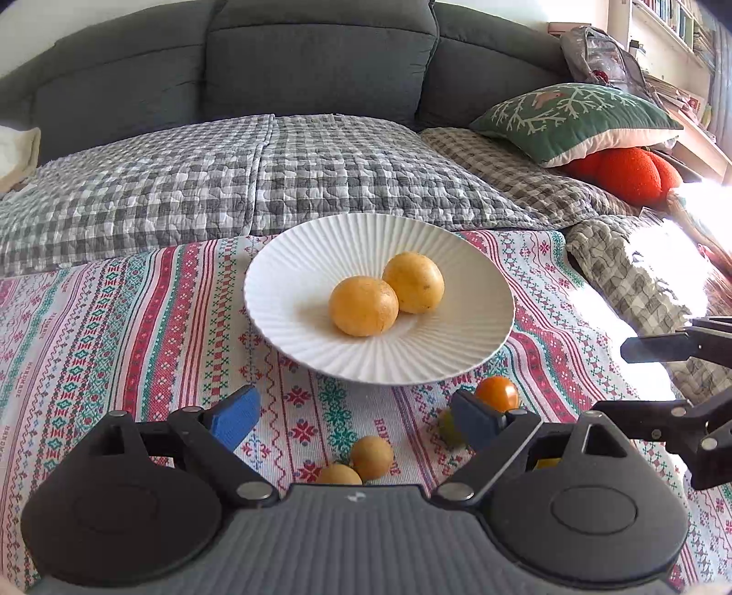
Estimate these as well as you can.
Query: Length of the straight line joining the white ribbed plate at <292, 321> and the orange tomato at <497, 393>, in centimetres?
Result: 14.8
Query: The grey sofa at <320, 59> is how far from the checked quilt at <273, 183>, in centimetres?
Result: 52.6
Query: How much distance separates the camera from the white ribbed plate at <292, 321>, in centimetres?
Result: 23.9
